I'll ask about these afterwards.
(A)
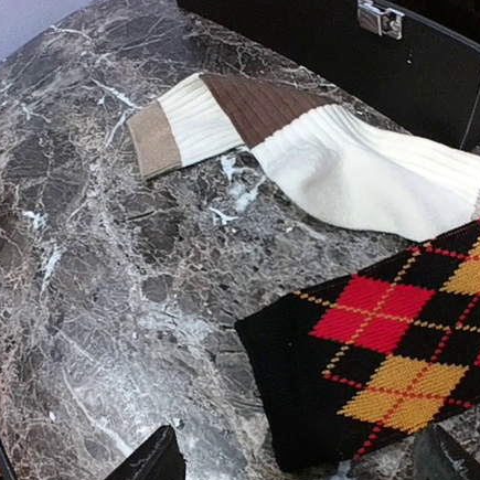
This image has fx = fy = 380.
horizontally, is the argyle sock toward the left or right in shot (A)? right
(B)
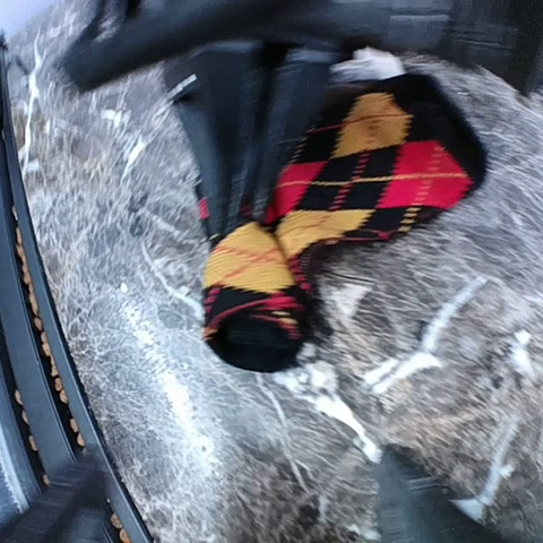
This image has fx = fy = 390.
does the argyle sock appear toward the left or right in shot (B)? right
